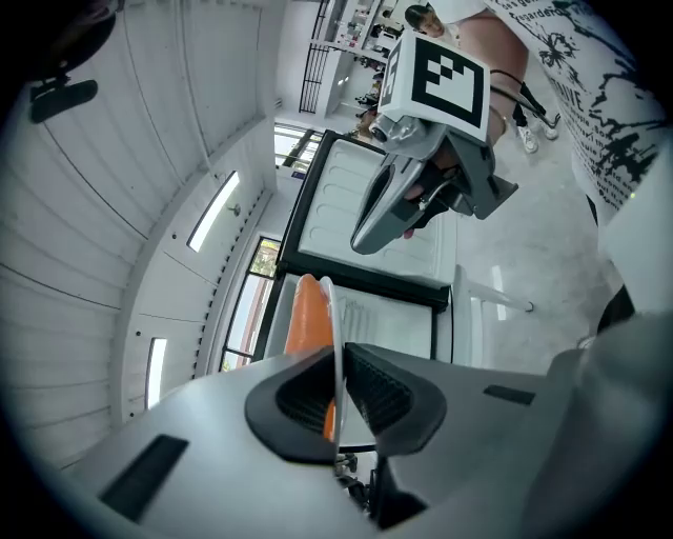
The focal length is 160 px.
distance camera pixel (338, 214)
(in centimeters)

~35.9 centimeters

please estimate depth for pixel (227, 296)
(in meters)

~2.770 meters

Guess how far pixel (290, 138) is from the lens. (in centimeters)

~542.8 centimeters

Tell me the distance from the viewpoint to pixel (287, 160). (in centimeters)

~488.9 centimeters

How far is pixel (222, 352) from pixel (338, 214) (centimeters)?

~375.4 centimeters

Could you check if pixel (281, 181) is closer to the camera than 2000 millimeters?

no

